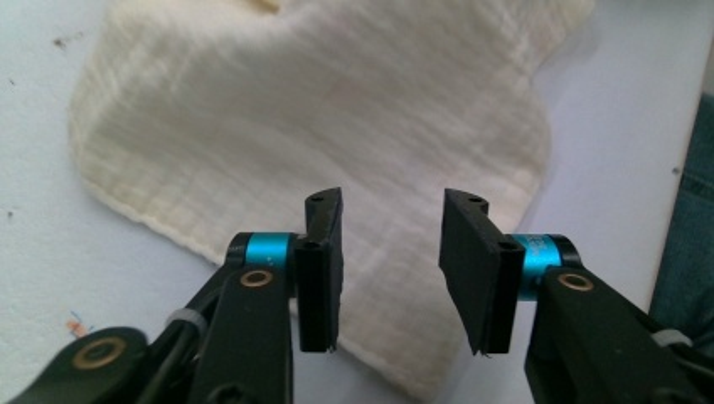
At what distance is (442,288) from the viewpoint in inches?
4.82

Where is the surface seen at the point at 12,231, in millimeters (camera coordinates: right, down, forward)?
(-118, 10, 125)

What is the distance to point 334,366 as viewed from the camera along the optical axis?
0.360 ft

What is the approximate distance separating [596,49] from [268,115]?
0.545ft

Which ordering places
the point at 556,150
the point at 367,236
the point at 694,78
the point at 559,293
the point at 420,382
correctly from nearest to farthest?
the point at 559,293, the point at 420,382, the point at 367,236, the point at 556,150, the point at 694,78

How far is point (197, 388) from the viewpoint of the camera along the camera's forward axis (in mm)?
47

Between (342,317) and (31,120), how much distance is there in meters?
0.148

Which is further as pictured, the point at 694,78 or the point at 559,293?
the point at 694,78

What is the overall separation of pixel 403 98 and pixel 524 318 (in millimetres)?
88

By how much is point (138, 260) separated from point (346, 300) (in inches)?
2.79

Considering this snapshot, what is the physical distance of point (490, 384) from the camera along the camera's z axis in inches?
4.32

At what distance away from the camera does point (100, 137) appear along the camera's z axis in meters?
0.139

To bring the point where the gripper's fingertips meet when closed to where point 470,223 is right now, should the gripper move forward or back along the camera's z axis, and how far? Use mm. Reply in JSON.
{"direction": "back", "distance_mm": 31}

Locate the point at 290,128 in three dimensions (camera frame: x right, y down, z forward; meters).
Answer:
(-0.025, -0.027, 0.136)

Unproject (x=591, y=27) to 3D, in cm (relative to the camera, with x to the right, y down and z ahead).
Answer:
(12.2, -9.1, 18.9)

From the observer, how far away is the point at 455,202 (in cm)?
9.2

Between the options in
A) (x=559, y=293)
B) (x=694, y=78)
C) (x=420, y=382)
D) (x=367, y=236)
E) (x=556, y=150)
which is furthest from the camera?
(x=694, y=78)

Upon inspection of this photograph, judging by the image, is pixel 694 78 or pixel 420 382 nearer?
pixel 420 382

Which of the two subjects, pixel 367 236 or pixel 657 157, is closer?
pixel 367 236

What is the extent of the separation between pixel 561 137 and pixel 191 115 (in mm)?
149

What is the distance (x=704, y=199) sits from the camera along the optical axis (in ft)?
0.825

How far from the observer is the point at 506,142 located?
15.0 centimetres

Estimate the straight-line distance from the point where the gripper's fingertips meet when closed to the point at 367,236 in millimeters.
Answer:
18

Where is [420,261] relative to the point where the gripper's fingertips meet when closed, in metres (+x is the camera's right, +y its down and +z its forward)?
(0.012, 0.013, 0.013)

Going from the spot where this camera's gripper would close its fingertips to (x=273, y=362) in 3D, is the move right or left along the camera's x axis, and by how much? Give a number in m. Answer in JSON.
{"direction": "left", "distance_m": 0.021}

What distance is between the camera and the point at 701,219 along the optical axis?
249 mm
